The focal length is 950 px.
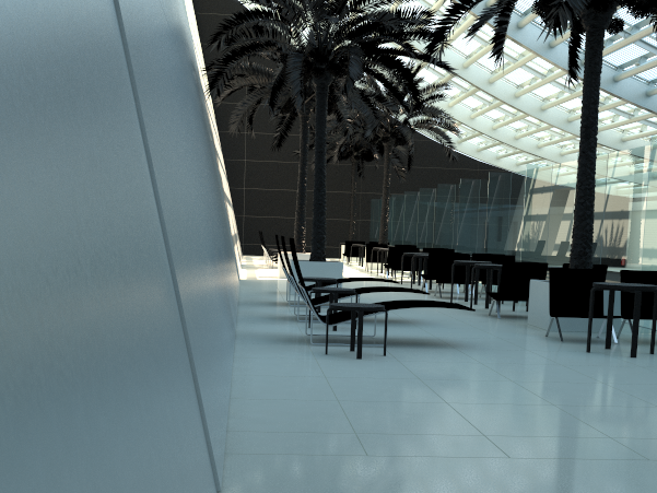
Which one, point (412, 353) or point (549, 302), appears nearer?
point (412, 353)

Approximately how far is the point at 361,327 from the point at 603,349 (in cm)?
331

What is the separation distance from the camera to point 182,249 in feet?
16.8

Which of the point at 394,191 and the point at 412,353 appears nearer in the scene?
the point at 412,353

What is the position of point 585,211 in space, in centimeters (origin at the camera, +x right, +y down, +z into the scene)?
(355, -46, 1336)

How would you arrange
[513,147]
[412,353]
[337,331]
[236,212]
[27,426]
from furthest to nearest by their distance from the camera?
[236,212], [513,147], [337,331], [412,353], [27,426]

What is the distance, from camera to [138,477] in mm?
2267

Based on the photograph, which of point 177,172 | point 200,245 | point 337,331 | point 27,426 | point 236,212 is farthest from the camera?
point 236,212

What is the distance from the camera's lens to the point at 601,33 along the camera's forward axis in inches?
526

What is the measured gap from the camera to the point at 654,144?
42.5 feet

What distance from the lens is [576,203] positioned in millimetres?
13459

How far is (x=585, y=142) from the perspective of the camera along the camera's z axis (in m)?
13.4

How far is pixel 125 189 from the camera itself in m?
3.26

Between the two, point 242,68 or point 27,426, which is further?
point 242,68

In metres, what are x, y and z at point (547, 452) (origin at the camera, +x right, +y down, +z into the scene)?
(1.29, 1.21, 5.54)

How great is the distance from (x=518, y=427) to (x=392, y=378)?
2071 millimetres

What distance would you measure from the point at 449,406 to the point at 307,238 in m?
36.7

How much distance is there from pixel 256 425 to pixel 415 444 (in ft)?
3.46

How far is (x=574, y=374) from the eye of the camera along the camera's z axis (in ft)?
29.0

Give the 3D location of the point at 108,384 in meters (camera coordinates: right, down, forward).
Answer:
(-0.50, 0.31, 2.14)

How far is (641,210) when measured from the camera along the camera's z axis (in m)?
14.4

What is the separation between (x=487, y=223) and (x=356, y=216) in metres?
22.4

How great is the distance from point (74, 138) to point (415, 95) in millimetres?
16457
